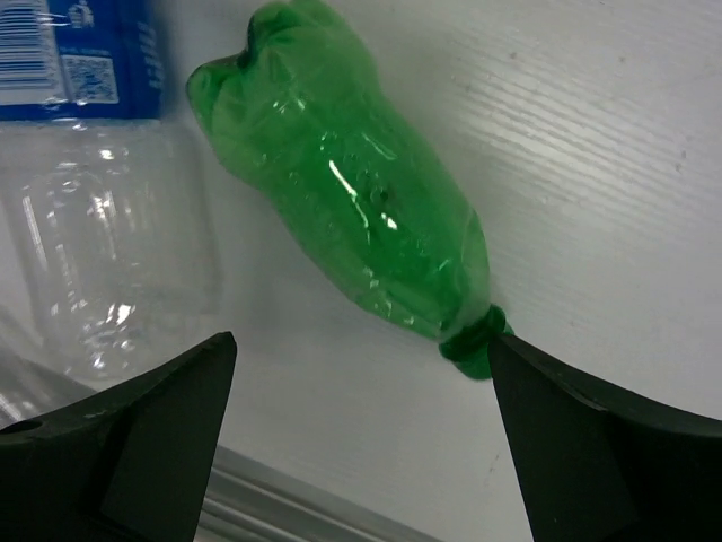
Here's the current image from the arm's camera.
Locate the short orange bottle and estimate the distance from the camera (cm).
Not in this picture.
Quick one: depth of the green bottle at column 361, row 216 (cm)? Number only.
15.3
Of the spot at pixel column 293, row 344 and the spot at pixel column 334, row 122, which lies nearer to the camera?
spot at pixel column 334, row 122
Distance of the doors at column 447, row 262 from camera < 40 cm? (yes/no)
No doors in this image.
